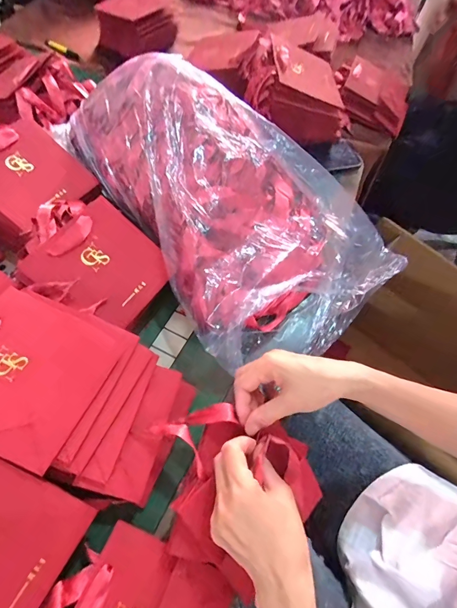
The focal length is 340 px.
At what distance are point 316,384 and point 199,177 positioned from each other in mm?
298

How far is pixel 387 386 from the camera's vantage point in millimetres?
337

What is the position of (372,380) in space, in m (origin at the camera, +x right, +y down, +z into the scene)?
(0.144, 0.076, 0.336)

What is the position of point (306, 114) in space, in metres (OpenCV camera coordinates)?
(0.137, -0.334, 0.592)

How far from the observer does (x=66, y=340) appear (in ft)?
1.171

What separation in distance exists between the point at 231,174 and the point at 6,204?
0.312 m

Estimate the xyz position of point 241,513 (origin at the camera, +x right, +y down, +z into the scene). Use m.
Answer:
(0.010, 0.171, 0.275)

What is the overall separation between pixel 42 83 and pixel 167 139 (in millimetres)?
321

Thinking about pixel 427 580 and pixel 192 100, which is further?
pixel 192 100

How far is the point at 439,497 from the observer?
468mm

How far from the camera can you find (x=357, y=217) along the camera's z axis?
0.507 m

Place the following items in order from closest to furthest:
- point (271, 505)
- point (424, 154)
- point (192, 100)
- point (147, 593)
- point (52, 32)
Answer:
1. point (271, 505)
2. point (147, 593)
3. point (192, 100)
4. point (424, 154)
5. point (52, 32)

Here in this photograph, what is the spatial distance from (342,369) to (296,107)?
472 mm

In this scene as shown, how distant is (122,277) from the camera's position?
0.439m

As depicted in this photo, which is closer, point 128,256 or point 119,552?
point 119,552

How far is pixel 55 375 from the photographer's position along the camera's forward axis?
34.8 cm

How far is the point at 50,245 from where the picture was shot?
407 mm

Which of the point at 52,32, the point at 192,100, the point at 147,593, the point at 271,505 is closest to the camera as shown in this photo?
the point at 271,505

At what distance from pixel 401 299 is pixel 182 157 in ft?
2.117

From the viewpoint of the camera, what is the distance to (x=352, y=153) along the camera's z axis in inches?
25.48

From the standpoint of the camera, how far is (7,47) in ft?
2.304

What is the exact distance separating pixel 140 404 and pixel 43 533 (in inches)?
5.58

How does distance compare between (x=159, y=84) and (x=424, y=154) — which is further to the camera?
(x=424, y=154)
